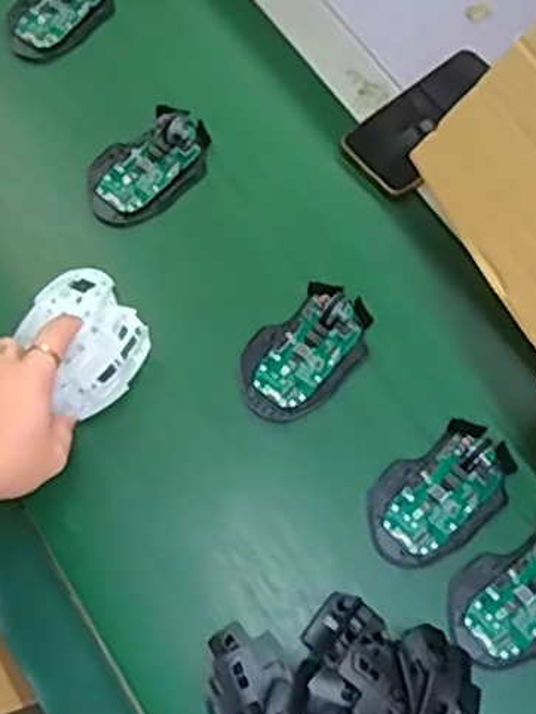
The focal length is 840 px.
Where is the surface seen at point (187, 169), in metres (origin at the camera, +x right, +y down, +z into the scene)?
(-0.067, -0.153, 0.703)

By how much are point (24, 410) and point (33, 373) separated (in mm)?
32

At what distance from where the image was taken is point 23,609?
58.1 centimetres

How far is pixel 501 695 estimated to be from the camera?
0.551m

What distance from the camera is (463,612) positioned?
1.868 ft

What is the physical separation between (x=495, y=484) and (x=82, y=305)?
329 mm

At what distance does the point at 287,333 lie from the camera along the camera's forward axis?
643 millimetres

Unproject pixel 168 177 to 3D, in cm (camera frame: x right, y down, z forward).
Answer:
(-8.2, -14.6, 69.9)

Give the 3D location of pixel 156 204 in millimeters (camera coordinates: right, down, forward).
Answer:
(-92, -124, 695)

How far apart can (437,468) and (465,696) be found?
6.10 inches

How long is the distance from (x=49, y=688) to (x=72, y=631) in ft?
0.133

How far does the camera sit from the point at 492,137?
0.533 m

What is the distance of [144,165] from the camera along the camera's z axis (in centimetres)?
69.7

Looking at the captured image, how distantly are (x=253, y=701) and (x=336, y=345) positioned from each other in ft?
0.863

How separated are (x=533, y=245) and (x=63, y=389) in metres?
0.321

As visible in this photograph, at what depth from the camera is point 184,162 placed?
0.704 meters

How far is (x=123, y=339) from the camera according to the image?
0.598 meters

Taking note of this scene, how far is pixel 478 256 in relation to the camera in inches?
20.87
